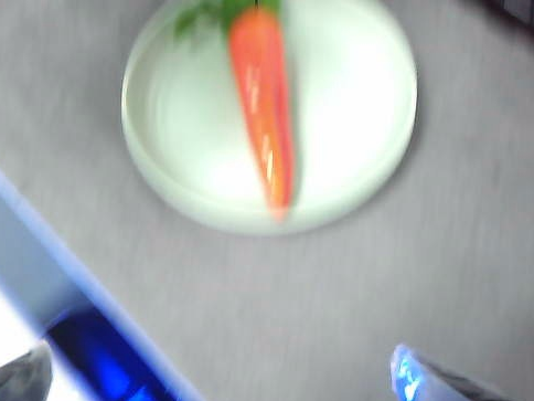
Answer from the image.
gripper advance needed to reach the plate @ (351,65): 275 mm
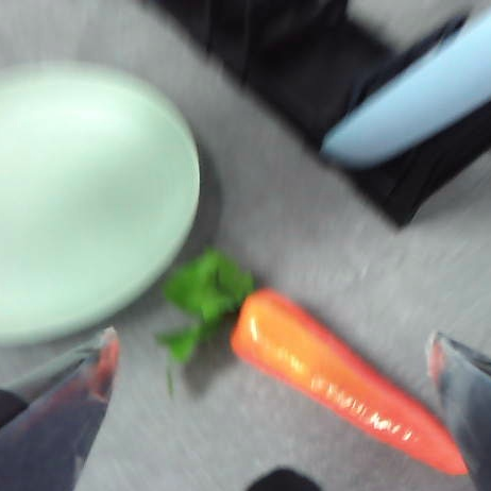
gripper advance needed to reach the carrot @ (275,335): 96 mm
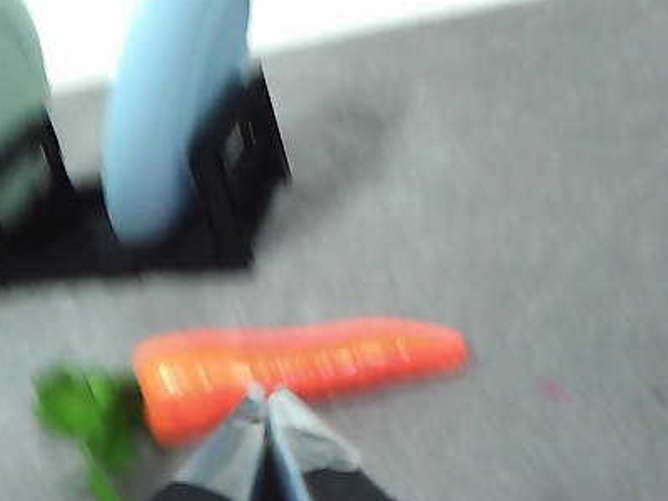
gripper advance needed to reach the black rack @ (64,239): 356 mm
